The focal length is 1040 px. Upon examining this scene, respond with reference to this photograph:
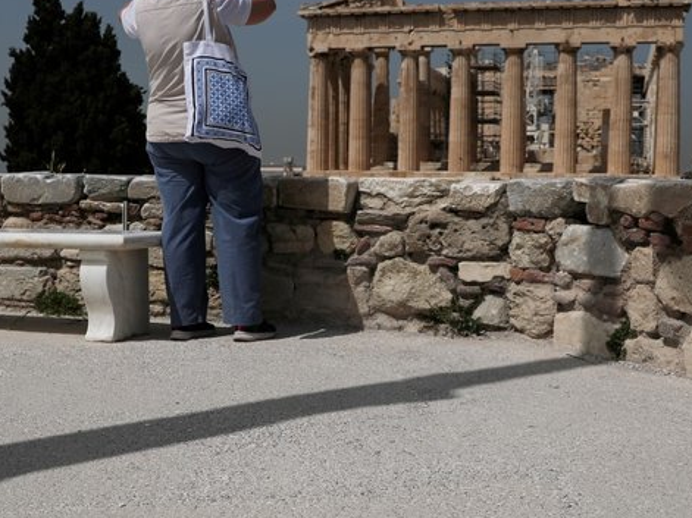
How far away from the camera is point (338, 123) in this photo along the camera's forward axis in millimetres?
40592

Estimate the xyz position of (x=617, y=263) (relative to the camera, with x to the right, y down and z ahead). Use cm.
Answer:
(138, 2, 533)

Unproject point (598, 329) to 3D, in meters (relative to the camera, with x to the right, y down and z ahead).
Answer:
(1.30, 0.36, 5.40)

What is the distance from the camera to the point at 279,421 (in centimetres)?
404

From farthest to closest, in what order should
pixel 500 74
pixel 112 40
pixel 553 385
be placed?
pixel 500 74, pixel 112 40, pixel 553 385

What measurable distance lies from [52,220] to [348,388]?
3097 mm

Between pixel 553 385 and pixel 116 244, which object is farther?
pixel 116 244

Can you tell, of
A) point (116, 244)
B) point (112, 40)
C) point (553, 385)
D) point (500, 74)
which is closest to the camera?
point (553, 385)

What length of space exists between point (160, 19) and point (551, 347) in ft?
9.19

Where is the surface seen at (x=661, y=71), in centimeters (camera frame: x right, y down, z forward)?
(1078, -643, 3586)

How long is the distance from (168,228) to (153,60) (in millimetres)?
942

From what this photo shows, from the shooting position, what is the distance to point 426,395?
14.9 ft

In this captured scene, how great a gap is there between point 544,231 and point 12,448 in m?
3.19

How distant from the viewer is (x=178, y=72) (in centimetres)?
573

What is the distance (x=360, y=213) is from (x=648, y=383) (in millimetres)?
2052

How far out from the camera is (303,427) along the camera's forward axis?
13.0ft

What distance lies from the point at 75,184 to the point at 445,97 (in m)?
42.3

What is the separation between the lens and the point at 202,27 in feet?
18.7

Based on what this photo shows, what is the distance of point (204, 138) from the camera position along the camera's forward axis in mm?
5500

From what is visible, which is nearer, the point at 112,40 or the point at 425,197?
the point at 425,197

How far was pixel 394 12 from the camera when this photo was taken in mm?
37219

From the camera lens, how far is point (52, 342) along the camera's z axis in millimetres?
5685
